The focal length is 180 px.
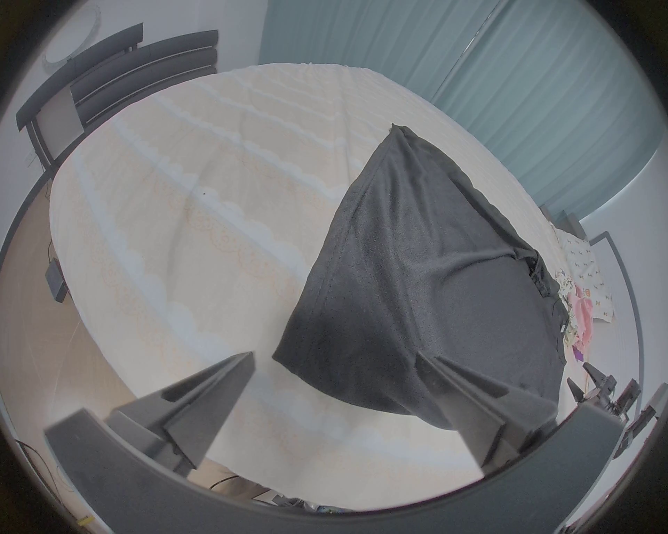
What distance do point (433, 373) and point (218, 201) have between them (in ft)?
0.600

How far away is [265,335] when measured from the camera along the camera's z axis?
99 millimetres

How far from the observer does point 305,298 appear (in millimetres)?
114

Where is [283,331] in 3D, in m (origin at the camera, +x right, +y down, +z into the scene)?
(-0.030, 0.039, 0.103)

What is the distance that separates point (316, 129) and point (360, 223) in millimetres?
163

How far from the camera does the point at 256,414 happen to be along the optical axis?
0.080m

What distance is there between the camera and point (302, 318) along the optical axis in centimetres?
10.6

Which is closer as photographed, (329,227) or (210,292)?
(210,292)

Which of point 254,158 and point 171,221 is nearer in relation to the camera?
point 171,221

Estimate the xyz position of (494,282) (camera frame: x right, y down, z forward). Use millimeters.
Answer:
(218, 21, 192)

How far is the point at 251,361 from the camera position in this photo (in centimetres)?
8.9

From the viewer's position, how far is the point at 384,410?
0.098m

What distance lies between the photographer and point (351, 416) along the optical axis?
93mm

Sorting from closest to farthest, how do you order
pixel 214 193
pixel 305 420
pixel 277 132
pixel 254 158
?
1. pixel 305 420
2. pixel 214 193
3. pixel 254 158
4. pixel 277 132

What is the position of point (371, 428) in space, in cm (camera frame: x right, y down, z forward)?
(2.6, 10.6, 9.2)

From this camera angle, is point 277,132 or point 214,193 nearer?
point 214,193

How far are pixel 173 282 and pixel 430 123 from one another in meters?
0.712

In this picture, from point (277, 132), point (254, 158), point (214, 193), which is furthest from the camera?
point (277, 132)

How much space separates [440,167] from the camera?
0.265 meters

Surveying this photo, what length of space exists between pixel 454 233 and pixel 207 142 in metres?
0.307

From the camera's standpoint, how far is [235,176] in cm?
13.8

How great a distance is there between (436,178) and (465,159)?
0.291 metres

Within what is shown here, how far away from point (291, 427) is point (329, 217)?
0.493 ft
